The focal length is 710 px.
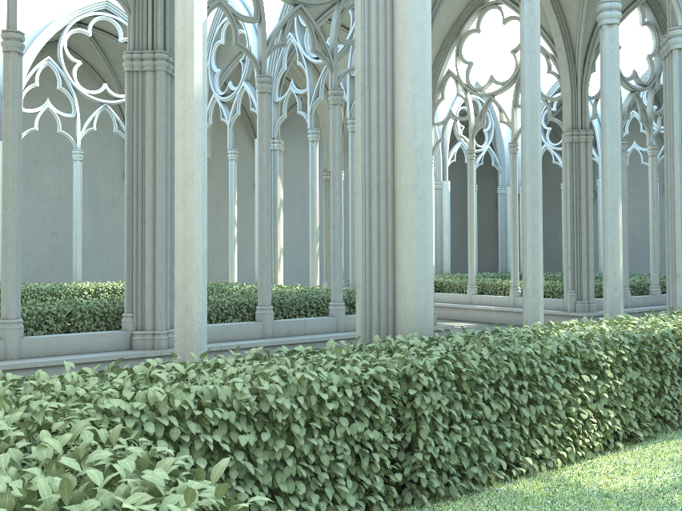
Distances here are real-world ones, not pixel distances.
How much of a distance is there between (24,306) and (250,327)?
287 cm

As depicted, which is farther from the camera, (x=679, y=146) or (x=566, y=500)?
(x=679, y=146)

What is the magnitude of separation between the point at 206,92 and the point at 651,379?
3.91 m

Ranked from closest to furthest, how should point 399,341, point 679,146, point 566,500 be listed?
1. point 566,500
2. point 399,341
3. point 679,146

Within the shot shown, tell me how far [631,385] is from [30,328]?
664 cm

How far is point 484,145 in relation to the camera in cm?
2546

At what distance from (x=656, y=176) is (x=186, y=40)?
14.6 m

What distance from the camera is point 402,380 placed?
4.10 meters

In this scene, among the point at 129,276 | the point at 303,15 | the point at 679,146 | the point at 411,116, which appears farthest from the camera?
the point at 303,15

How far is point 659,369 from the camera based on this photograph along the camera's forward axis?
18.1 feet

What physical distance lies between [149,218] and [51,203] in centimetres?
1309

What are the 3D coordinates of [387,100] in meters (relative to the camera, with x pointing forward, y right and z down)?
(5.15, 0.34, -1.13)

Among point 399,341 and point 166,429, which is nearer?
point 166,429

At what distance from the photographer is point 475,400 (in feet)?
14.0

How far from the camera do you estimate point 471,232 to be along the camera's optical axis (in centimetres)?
1691

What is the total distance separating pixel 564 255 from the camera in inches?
581

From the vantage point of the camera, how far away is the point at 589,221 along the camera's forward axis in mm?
14385

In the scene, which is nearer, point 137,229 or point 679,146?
point 679,146

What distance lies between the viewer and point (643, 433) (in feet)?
17.9

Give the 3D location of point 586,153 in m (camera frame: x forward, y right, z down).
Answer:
(14.43, 5.00, -2.09)

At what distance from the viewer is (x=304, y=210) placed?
2576 centimetres

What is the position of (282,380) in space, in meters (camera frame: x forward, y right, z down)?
(3.53, -0.29, 0.62)

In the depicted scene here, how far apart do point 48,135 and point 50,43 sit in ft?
8.71
